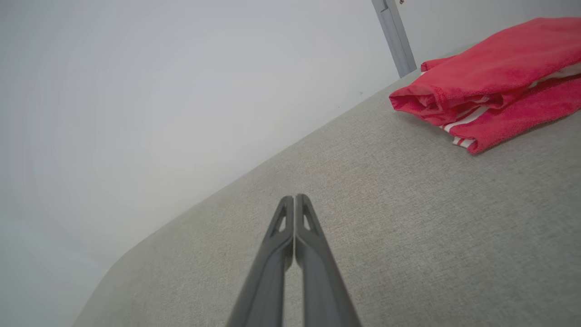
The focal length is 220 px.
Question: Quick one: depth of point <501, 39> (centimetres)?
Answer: 23.5 cm.

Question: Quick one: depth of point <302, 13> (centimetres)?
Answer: 49.6 cm.

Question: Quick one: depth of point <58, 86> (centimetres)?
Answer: 47.8 cm.

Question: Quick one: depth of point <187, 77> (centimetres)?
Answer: 51.3 cm.

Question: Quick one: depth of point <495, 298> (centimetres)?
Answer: 13.4 cm.

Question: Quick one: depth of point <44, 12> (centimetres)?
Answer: 40.5 cm.

